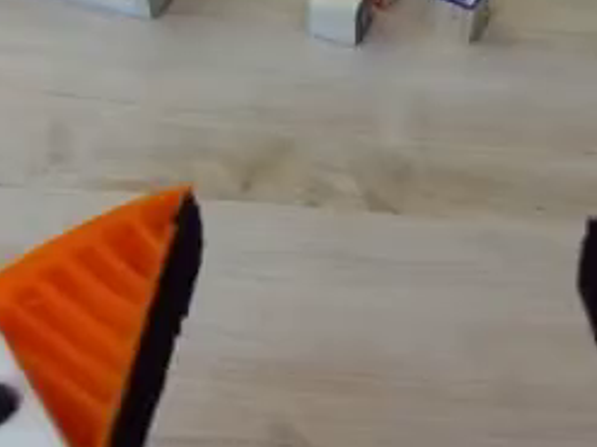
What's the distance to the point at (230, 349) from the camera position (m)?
Around 0.45 metres.
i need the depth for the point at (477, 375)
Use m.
Around 0.43 metres.
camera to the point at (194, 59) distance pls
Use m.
Around 0.54 metres.
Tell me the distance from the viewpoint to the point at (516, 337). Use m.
Around 0.44 metres.
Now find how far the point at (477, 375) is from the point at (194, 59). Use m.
Around 0.26 metres.
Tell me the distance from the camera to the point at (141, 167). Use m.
Around 0.50 metres.
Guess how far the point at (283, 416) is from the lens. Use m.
Around 0.43 metres.
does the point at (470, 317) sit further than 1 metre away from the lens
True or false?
False.
